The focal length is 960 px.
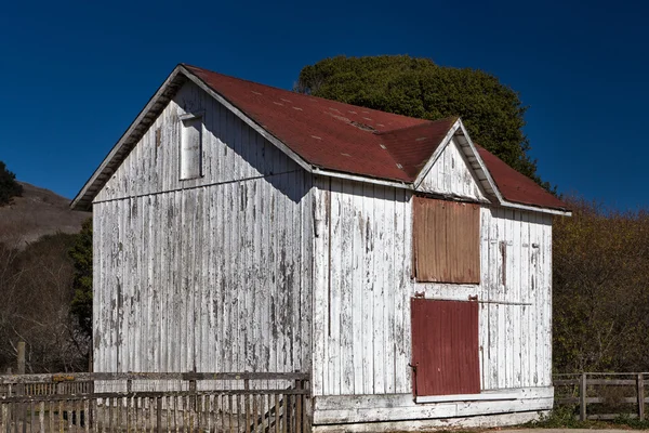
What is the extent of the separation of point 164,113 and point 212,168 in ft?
7.22

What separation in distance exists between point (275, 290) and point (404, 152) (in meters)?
4.28

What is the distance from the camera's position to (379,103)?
40969 millimetres

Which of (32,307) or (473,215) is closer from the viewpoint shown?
(473,215)

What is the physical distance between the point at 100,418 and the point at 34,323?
1629cm

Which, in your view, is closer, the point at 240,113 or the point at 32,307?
the point at 240,113

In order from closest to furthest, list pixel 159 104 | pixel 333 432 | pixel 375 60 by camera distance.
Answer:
1. pixel 333 432
2. pixel 159 104
3. pixel 375 60

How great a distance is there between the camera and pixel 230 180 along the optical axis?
64.5 ft

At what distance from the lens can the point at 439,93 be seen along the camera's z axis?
1608 inches

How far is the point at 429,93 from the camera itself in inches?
1609

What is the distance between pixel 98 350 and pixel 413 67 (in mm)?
30122

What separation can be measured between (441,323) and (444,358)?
756 millimetres

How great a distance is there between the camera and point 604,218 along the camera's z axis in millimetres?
39219

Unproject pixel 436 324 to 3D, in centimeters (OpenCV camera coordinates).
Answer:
(237, 228, 2027)

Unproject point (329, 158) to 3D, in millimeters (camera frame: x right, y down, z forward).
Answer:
(92, -1097, 18156)

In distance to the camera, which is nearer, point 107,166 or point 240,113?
point 240,113

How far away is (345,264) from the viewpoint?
18.5 meters

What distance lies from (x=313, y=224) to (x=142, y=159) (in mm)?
5801

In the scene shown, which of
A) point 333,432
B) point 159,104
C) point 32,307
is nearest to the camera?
point 333,432

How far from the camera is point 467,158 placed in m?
21.2

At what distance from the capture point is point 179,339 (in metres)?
20.4

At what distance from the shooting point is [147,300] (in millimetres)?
21297

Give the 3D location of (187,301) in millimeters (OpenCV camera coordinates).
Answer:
(-2904, 1802, 20328)
